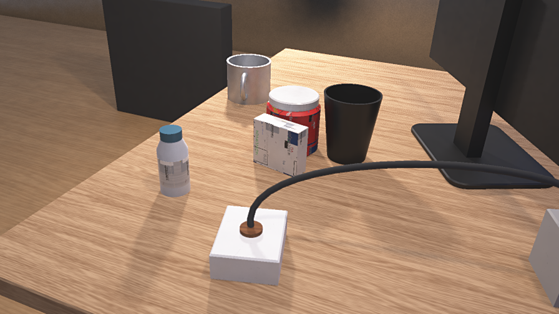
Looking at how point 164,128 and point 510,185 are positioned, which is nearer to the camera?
point 164,128

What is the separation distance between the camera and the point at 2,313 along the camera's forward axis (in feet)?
4.217

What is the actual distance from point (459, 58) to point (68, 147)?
5.904 ft

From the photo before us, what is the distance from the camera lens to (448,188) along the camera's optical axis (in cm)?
71.3

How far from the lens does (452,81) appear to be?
3.761 feet

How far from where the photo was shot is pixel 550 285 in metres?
0.514

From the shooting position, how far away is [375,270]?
549 mm

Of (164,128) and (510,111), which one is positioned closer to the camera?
(164,128)

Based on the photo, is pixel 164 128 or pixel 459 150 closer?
pixel 164 128

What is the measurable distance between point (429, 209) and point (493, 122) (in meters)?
0.372

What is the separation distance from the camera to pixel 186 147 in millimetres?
654

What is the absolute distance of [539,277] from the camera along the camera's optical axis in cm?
53.9

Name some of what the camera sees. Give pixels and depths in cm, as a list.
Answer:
- mug (248,79): 94.8 cm
- box (280,144): 71.6 cm
- monitor (498,85): 72.3 cm
- cup (350,121): 71.8 cm

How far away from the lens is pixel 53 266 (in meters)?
0.538

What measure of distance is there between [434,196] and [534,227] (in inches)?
5.25

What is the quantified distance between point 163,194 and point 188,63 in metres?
1.622

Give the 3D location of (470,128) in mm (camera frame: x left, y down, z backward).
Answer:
(-307, -46, -765)

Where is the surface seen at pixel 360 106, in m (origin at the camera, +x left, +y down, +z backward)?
(-0.120, -0.075, -0.703)
